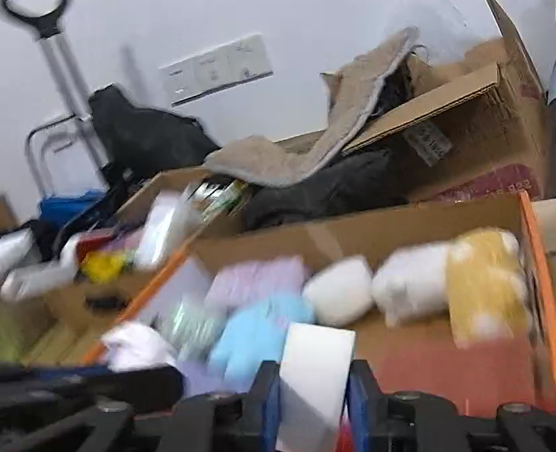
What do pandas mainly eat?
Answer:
Bamboo
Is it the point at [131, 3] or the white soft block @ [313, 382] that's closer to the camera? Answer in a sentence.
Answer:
The white soft block @ [313, 382] is in front.
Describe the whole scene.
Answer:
A black gripper holds a white object above a box containing soft-looking items in white, blue, yellow and pale purple. Behind it are open cardboard boxes with assorted things, some dark items and a piece of grey-beige fabric. A white wall with a switch or socket panel is in the background, and the foreground is blurry.
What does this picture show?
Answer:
A robot-style gripper holding a white object over a box of colourful soft-looking items, with cluttered cardboard boxes behind.
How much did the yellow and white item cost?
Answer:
I can't tell its price from the photo.
